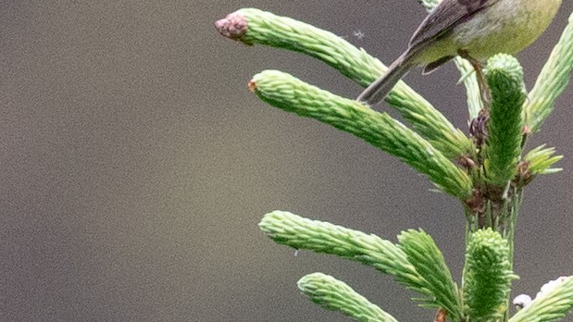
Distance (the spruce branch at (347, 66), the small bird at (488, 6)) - 5.9 inches
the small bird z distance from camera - 31.1 inches
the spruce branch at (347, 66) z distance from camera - 25.5 inches
